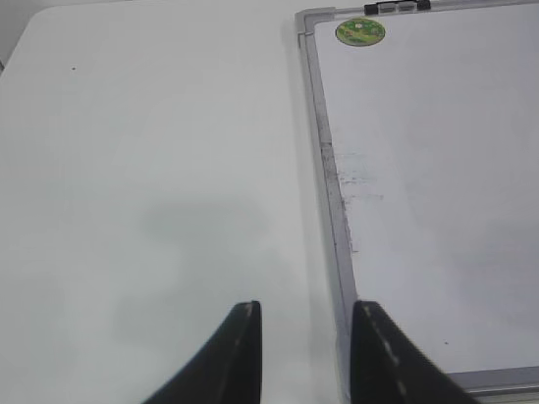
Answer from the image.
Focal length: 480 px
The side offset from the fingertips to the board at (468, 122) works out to 15.4 centimetres right.
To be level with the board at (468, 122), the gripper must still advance 34.7 centimetres.
